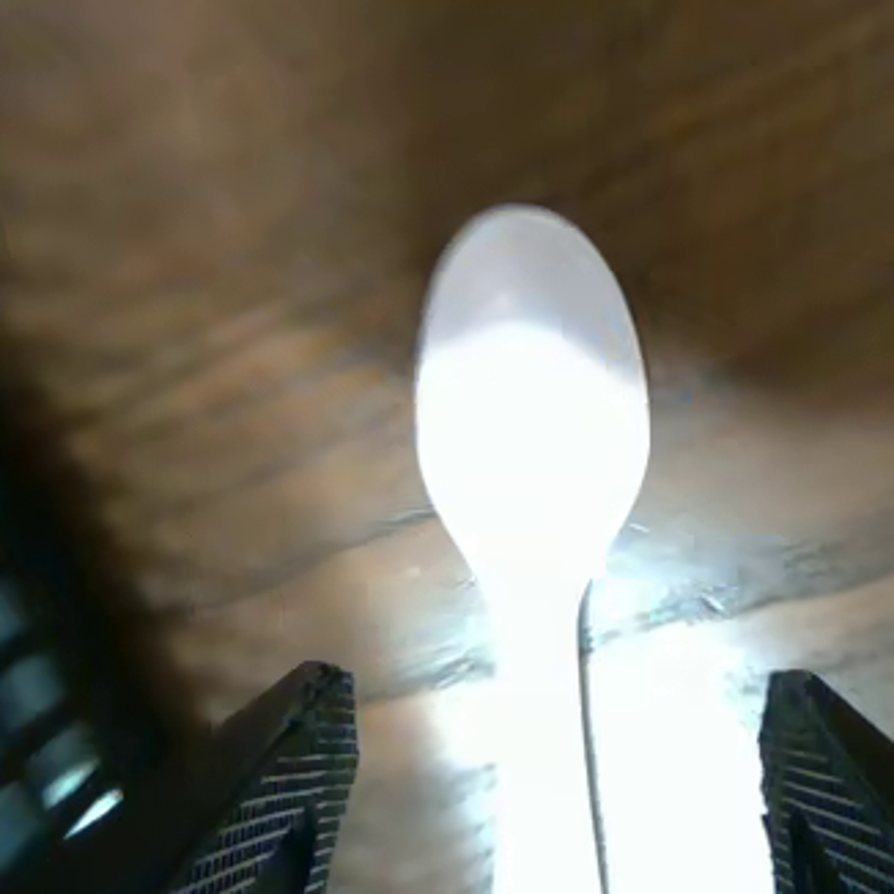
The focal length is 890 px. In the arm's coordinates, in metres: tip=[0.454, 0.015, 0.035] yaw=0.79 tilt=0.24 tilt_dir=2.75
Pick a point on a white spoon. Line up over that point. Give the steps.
White spoon: pixel (527, 355)
Going straight down, the gripper lands at: (581, 575)
Gap right in the image ≈ -0.008 m
Gap up in the image ≈ 0.035 m
Image right, in the arm's axes = (cos(yaw), sin(yaw)) = (cos(0.79), sin(0.79)) = (0.704, 0.710)
Image up, in the arm's axes = (-sin(yaw), cos(yaw)) = (-0.710, 0.704)
Move = gap right × image right + gap up × image up = -0.008 × (0.704, 0.710) + 0.035 × (-0.710, 0.704) = (-0.030, 0.019) m
Target = tip + move = (0.454, 0.015) + (-0.030, 0.019) = (0.424, 0.034) m
Distance to move = √((-0.030)² + 0.019²) = 0.036 m
Lined up already (within 0.02 m)? 0.036 ≥ 0.02, so no
